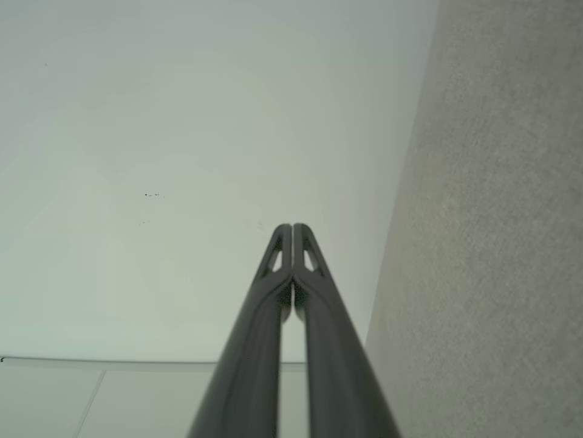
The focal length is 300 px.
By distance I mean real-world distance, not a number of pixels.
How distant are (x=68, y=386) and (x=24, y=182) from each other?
631mm

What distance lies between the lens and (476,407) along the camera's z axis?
0.202m

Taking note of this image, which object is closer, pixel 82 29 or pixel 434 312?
pixel 434 312

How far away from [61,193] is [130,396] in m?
0.618

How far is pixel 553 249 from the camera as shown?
14.3 centimetres

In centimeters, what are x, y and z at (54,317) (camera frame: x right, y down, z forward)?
(-72.5, 30.1, 88.0)

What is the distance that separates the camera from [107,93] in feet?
1.810

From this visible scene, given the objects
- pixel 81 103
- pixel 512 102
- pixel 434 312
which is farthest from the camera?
pixel 81 103

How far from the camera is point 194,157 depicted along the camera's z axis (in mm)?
617

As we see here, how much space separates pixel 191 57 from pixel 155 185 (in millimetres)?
282

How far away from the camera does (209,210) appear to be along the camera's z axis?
0.685 meters

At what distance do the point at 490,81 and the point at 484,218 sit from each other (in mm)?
88

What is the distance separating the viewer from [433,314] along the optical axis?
259 mm

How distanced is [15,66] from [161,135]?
29.3 cm

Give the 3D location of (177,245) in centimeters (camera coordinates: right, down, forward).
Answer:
(-28.6, 6.6, 74.0)

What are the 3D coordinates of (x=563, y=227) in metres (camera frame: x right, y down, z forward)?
(0.130, 0.004, 0.137)

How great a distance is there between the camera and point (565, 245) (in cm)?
13.7

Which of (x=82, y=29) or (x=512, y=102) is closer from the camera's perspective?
(x=512, y=102)

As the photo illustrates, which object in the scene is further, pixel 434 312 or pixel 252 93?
pixel 252 93

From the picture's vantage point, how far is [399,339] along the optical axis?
0.338 meters

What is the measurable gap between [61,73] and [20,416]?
91.7cm

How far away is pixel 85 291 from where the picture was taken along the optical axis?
0.833 m

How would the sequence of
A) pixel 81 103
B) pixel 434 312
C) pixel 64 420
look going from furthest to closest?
pixel 64 420
pixel 81 103
pixel 434 312
